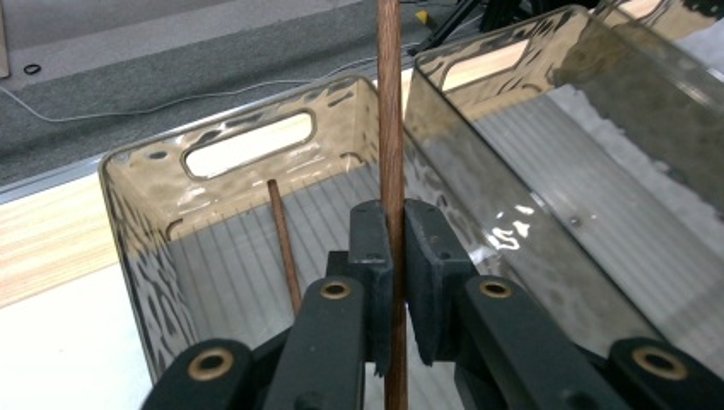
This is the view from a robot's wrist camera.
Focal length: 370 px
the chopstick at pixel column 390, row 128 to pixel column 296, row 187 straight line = 7 inches
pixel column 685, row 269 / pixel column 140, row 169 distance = 14 inches
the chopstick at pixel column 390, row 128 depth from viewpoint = 4 inches
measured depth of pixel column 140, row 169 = 8 inches
